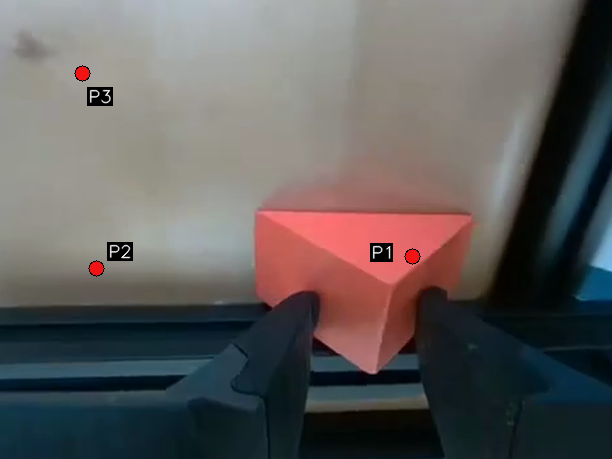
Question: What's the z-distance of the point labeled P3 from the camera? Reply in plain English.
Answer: The camera is 0.09 meters from the point labeled P3.

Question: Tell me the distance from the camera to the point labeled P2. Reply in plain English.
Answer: It's 0.12 meters away.

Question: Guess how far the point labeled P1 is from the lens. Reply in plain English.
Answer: Approximately 0.10 meters.

